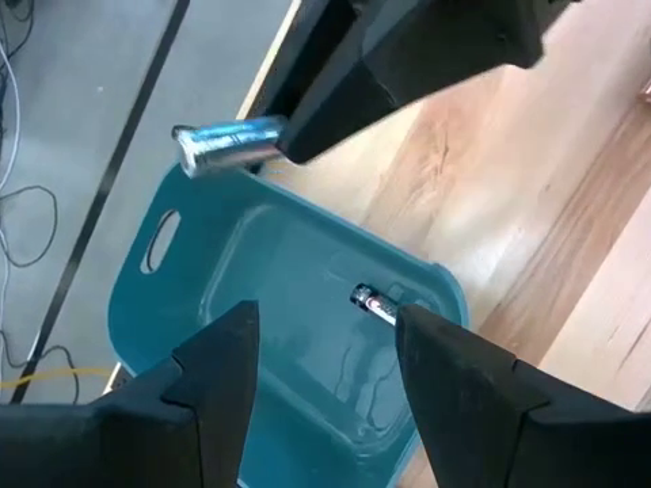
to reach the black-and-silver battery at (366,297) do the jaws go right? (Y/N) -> Y.
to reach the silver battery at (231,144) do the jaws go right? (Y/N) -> N.
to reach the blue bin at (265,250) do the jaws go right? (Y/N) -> N.
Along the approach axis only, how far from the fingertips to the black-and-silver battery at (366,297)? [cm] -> That'd be 14.9 cm.
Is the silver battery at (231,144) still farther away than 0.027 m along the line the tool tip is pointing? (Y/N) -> Y.
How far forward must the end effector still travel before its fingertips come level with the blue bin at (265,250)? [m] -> About 0.212 m, forward only.
